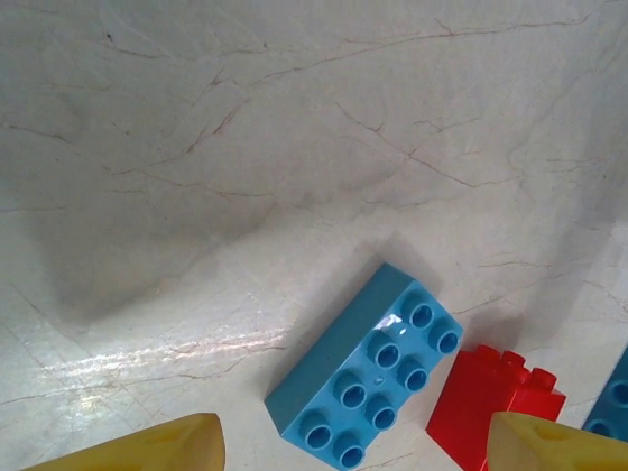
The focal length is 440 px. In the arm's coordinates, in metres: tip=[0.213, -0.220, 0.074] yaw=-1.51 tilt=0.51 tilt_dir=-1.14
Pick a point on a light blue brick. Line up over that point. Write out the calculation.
Light blue brick: pixel (363, 370)
Going straight down, the gripper lands at: (271, 336)
Offset right in the picture ≈ 0.023 m
Offset up in the picture ≈ -0.008 m
Picture right, in the arm's axes = (cos(yaw), sin(yaw)) = (cos(-1.51), sin(-1.51)) = (0.061, -0.998)
Picture up, in the arm's axes = (-sin(yaw), cos(yaw)) = (0.998, 0.061)
Move = offset right × picture right + offset up × picture up = 0.023 × (0.061, -0.998) + (-0.008) × (0.998, 0.061) = (-0.007, -0.023) m
Target = tip + move = (0.213, -0.220) + (-0.007, -0.023) = (0.206, -0.243) m
Length of the move = √((-0.007)² + (-0.023)²) = 0.024 m
Lined up already (within 0.02 m)? 0.024 ≥ 0.02, so no
